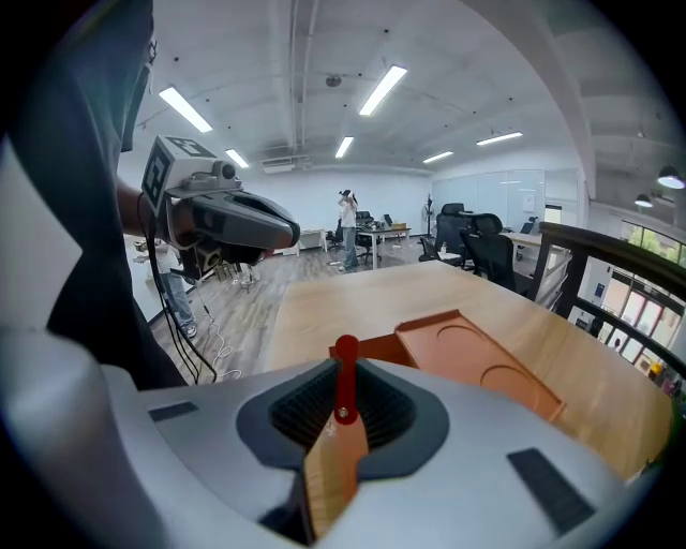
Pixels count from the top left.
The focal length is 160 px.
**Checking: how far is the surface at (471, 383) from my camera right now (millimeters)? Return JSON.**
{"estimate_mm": 156}

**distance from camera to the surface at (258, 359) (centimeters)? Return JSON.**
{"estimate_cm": 125.2}

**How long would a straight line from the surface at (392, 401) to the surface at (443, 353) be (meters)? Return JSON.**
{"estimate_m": 0.194}

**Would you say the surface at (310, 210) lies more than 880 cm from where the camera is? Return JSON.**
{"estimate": false}

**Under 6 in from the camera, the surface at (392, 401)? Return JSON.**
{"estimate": true}

